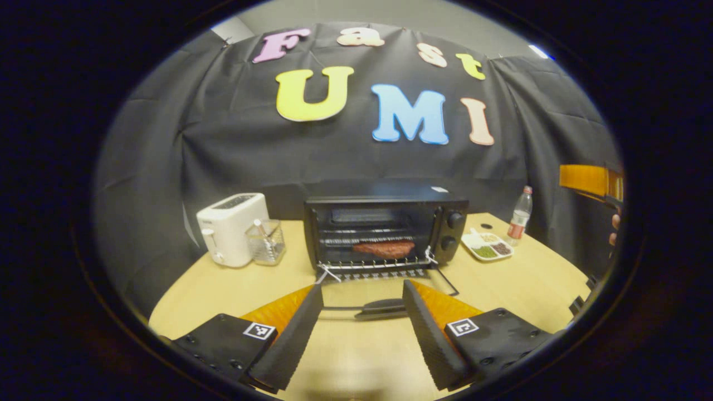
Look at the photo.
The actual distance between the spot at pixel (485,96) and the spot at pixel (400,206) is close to 108.2 cm.
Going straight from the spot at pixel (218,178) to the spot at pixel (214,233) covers 45.9 cm.
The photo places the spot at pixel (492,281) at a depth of 30.6 cm.
